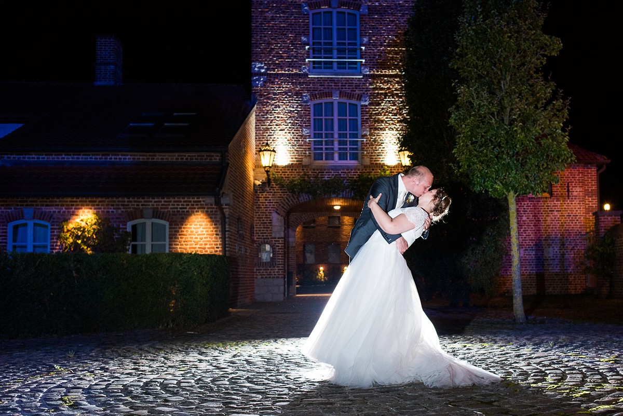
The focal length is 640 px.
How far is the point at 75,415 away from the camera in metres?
4.56

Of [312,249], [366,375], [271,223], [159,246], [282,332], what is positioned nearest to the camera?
[366,375]

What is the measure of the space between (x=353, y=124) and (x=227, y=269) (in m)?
8.92

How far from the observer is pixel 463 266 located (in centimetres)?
1502

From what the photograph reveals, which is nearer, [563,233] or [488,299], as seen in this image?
[488,299]

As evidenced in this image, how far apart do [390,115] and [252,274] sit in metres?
6.75

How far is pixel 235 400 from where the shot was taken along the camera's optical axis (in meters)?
5.05

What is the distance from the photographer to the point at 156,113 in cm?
1878

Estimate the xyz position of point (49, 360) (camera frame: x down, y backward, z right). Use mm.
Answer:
(1785, -7527, -3069)

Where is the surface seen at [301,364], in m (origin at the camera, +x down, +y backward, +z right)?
(1.69, -6.96, -0.10)

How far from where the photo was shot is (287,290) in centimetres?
2259

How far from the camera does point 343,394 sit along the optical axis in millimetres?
5133

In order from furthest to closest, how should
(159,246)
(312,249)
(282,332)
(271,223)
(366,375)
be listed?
(312,249) > (271,223) > (159,246) > (282,332) > (366,375)

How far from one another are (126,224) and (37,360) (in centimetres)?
850

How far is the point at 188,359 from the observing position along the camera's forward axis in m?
7.55

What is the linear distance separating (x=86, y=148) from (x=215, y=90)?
6939 mm

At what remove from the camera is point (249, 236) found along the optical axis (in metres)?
19.8

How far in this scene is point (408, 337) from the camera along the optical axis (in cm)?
553

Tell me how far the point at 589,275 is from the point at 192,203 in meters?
14.2

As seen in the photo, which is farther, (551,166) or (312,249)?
(312,249)

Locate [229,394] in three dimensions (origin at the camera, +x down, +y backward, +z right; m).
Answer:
(1.53, -5.29, -0.68)

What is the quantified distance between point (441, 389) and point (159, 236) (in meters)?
12.0

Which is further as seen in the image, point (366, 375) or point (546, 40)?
point (546, 40)
